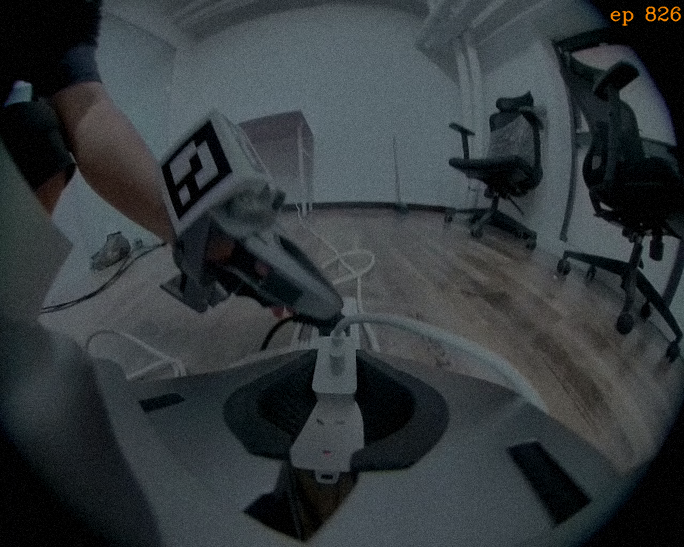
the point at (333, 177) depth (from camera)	5.0 feet.
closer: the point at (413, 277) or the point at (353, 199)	The point at (413, 277).
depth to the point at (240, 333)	0.7 feet.
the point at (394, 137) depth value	4.3 feet.
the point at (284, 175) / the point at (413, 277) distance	5.5 feet.
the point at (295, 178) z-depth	5.0 feet.
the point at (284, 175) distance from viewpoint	4.9 feet.
